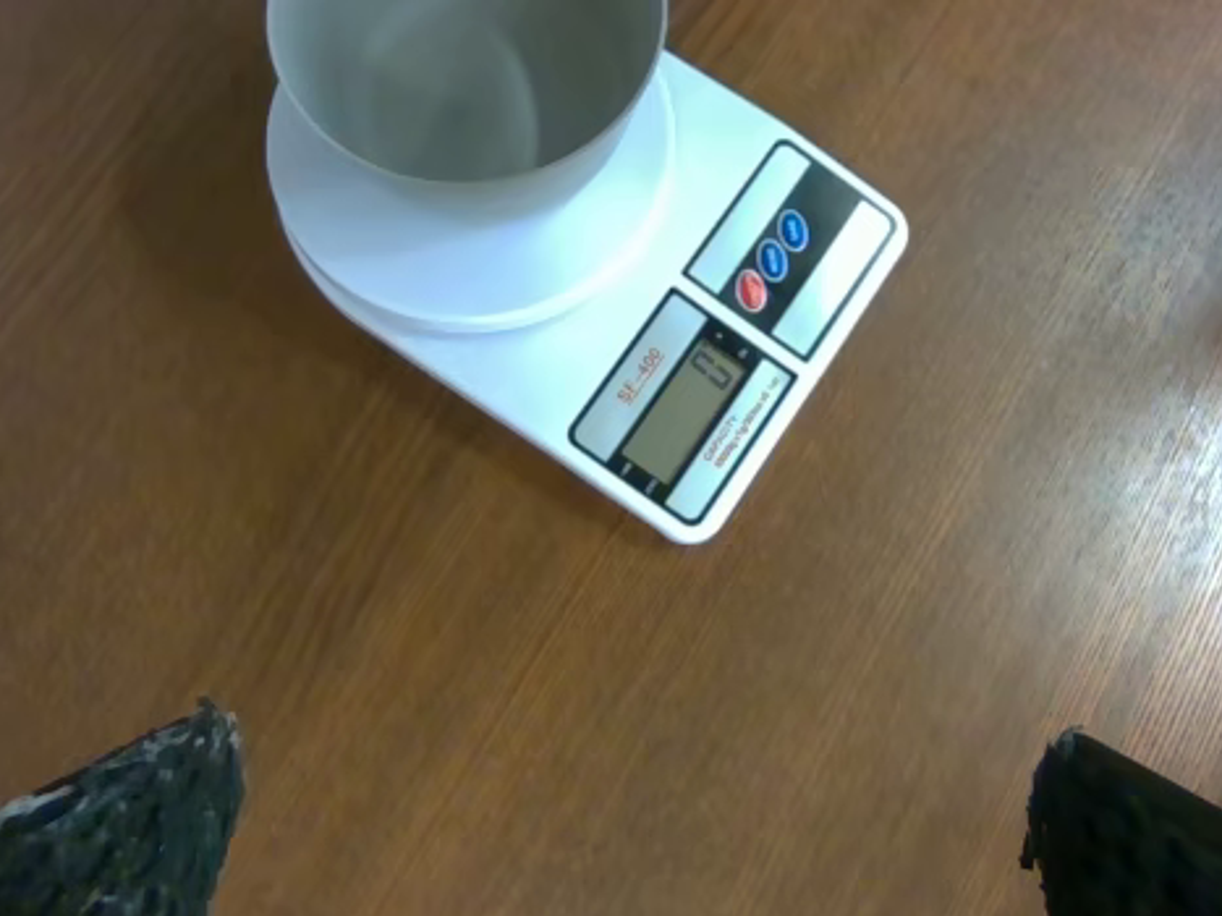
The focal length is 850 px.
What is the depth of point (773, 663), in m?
0.302
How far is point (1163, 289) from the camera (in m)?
0.335
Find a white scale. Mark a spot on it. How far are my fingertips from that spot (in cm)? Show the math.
Where the fingertips would meet: pixel (641, 773), depth ≈ 9.5 cm
White scale: pixel (629, 312), depth ≈ 30.2 cm
Ahead = object depth − fingertip depth = 30.2 − 9.5 = 20.7 cm
Right of the fingertips ≈ -0.6 cm
Down from the fingertips ≈ -9.0 cm
Distance = √(ahead² + right² + down²) = √(20.7² + (-0.6)² + (-9.0)²) = 22.6 cm
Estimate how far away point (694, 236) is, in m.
0.309
